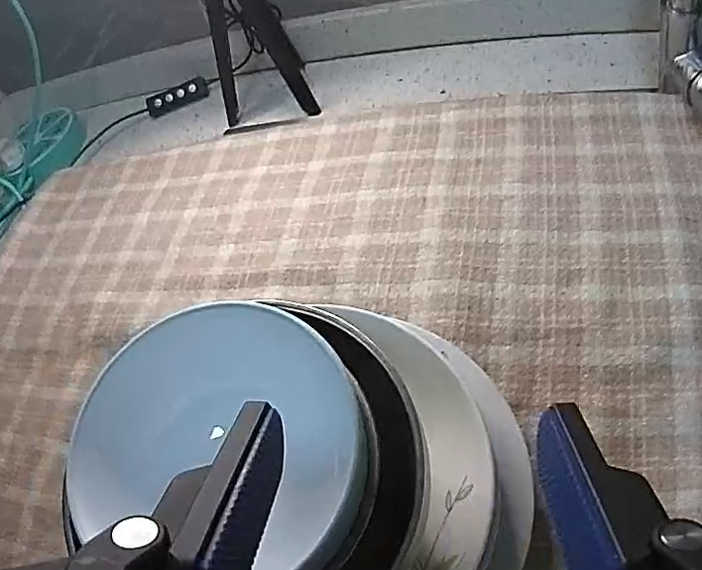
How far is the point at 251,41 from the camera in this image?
58.9 cm

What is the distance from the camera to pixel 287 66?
51.2cm

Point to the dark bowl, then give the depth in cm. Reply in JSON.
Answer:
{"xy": [391, 442], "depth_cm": 19.3}

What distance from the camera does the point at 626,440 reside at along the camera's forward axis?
268mm

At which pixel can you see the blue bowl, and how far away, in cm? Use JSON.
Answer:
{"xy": [205, 412], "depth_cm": 20.5}

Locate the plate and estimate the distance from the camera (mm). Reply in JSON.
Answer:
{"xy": [520, 502], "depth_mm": 242}

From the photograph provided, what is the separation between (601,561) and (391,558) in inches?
4.28

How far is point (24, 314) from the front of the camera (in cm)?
45.2

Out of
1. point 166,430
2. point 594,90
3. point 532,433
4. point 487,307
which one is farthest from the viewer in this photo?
point 594,90

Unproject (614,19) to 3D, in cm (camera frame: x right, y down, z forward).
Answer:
(24.0, -24.5, 49.0)

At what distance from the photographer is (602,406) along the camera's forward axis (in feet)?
0.920

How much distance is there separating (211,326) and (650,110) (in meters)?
0.338

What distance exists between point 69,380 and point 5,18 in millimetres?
506

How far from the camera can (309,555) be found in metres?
0.162

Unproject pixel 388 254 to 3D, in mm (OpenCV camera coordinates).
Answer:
(23, -19, 375)

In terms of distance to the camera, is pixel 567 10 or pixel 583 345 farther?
pixel 567 10

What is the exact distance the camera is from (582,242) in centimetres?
33.9

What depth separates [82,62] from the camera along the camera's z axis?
0.665 metres

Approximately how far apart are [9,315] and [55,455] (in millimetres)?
155

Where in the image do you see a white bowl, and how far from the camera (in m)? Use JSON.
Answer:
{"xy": [455, 461], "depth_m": 0.252}

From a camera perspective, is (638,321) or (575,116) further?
(575,116)
